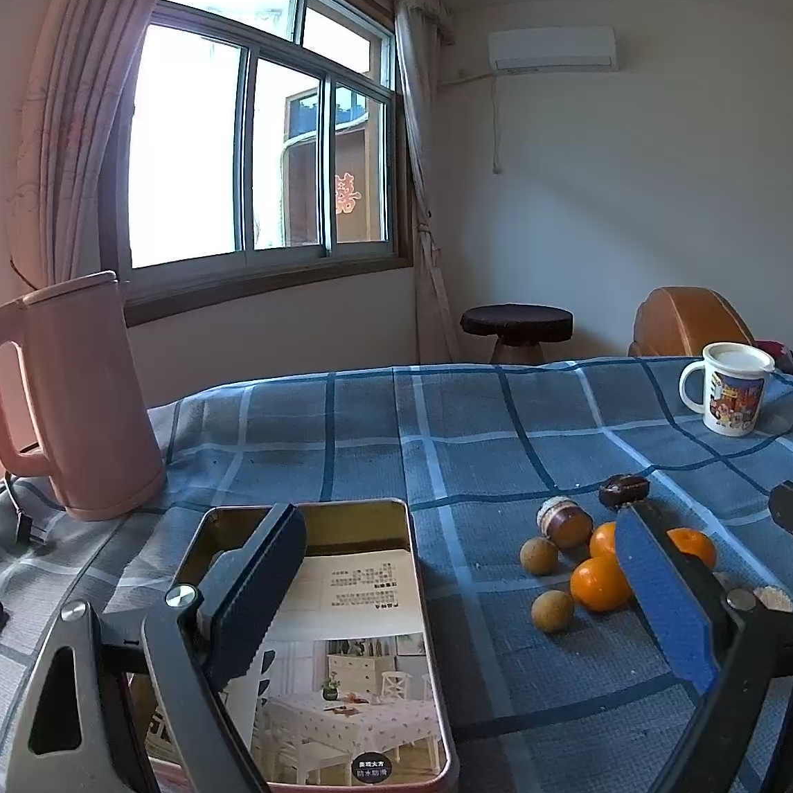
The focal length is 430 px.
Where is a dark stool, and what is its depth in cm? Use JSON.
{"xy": [517, 327], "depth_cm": 218.5}
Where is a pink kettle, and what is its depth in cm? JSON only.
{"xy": [97, 452], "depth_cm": 29.3}
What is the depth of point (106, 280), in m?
0.291
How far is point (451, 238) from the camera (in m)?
2.694
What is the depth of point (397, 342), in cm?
246.7
